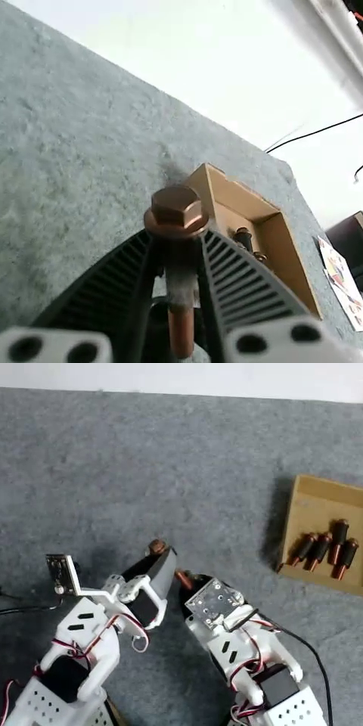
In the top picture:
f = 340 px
Compare the depth of the bolt at (x=176, y=212) and the spot at (x=318, y=110). Which is farther?
A: the bolt at (x=176, y=212)
B: the spot at (x=318, y=110)
Answer: B
Pick the farther one: the spot at (x=333, y=200) or the spot at (x=121, y=88).
A: the spot at (x=121, y=88)
B: the spot at (x=333, y=200)
Answer: B
How far away does the spot at (x=158, y=164) sit from the point where this was shot?
A: 60.0cm
B: 25.0cm
C: 93.1cm
D: 38.7cm
Answer: D
what is distance of the spot at (x=290, y=108) to the camera
A: 116.8cm
B: 65.2cm
Answer: B
Distance of the spot at (x=69, y=183) from the lens?
A: 27.4cm
B: 13.2cm
C: 56.9cm
Answer: A
How far is the spot at (x=71, y=229) from where the picture was taken?
A: 48.1cm
B: 12.7cm
C: 24.7cm
D: 6.5cm
Answer: C
